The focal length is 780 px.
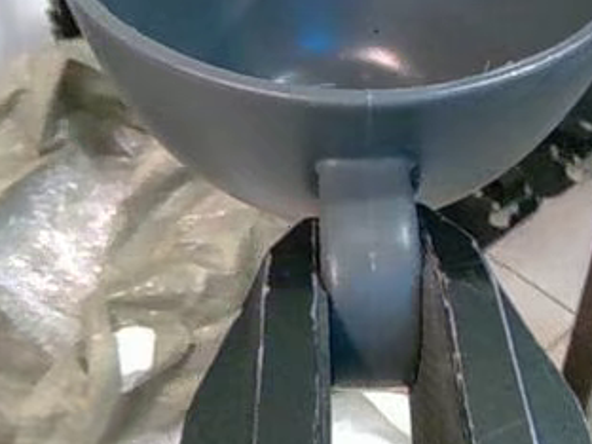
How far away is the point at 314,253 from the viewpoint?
9.4 cm

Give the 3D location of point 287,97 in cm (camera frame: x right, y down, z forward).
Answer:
(-0.1, -1.4, 8.5)

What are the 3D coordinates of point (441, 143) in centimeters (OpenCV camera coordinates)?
(1.8, -1.0, 9.6)

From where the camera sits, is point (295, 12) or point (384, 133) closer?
point (384, 133)

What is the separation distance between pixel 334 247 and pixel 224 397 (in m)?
0.02

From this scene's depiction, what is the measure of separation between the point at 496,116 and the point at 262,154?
0.096 feet

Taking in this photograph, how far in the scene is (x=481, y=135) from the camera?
0.319ft

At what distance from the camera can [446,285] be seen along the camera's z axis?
0.09 m

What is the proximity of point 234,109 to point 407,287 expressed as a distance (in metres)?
0.03

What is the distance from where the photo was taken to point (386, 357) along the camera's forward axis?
9.2 cm

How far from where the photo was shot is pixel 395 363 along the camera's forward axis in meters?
0.09

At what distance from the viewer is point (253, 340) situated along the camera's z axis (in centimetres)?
8.4

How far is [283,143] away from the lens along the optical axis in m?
0.09

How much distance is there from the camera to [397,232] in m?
0.09

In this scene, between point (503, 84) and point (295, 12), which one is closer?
point (503, 84)

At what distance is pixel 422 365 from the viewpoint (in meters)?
0.09

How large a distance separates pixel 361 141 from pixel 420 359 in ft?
0.09

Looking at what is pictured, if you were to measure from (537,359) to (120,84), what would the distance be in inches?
2.55

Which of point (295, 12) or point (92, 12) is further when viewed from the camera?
point (295, 12)

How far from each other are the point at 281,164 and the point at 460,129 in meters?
0.02

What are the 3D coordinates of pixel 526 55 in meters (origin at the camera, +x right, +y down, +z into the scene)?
(0.043, -0.031, 0.142)
